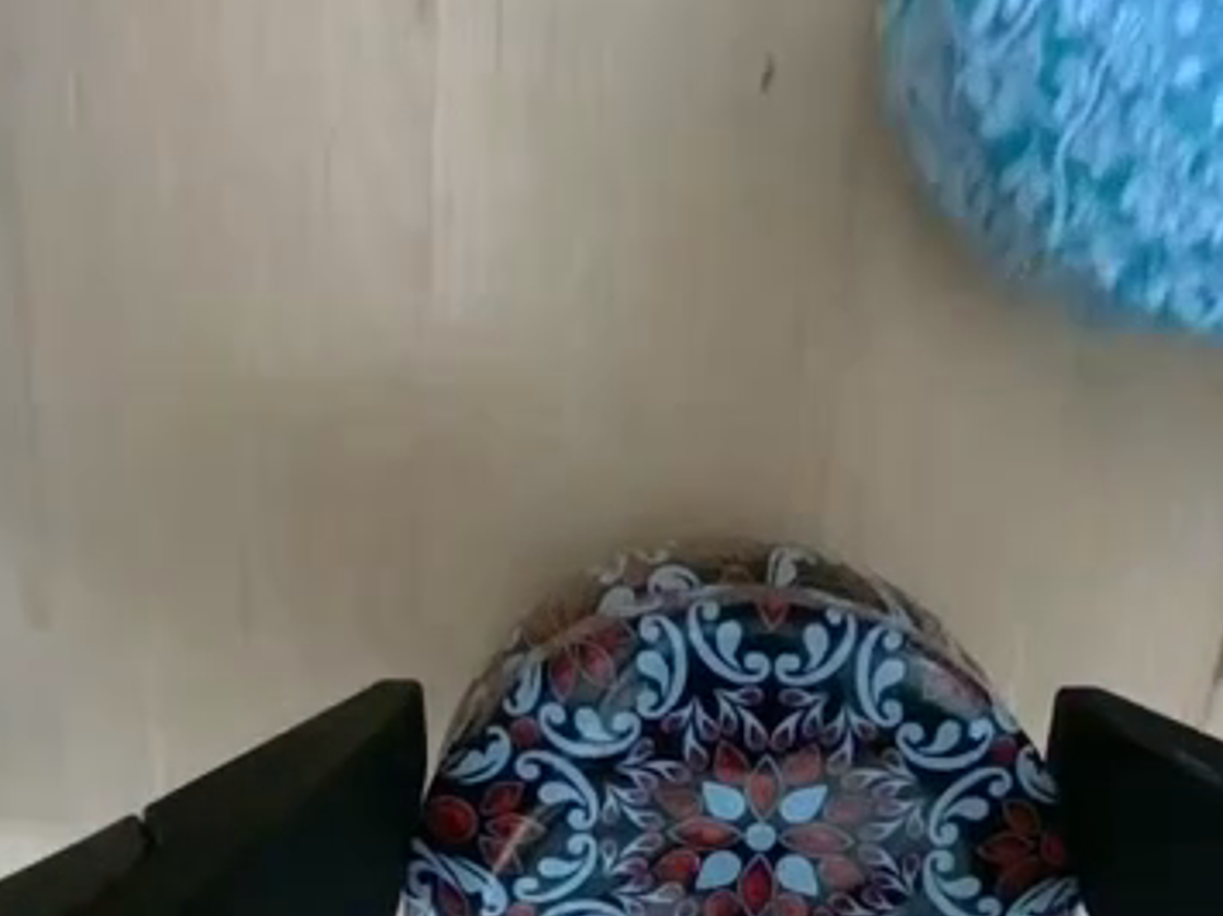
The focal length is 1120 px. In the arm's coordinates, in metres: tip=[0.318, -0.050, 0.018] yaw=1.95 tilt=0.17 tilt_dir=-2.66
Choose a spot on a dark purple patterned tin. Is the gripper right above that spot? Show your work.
Dark purple patterned tin: pixel (745, 838)
Where the gripper would land: (732, 733)
Gap right in the picture ≈ 0.000 m
Gap up in the picture ≈ -0.005 m
Picture right, in the arm's axes = (cos(yaw), sin(yaw)) = (cos(1.95), sin(1.95)) = (-0.370, 0.929)
Picture up, in the arm's axes = (-sin(yaw), cos(yaw)) = (-0.929, -0.370)
Move = gap right × picture right + gap up × picture up = 0.000 × (-0.370, 0.929) + (-0.005) × (-0.929, -0.370) = (0.005, 0.002) m
Target = tip + move = (0.318, -0.050) + (0.005, 0.002) = (0.323, -0.048) m
Distance to move = √(0.005² + 0.002²) = 0.005 m
Lined up (within 0.02 m)? 0.005 < 0.02, so yes
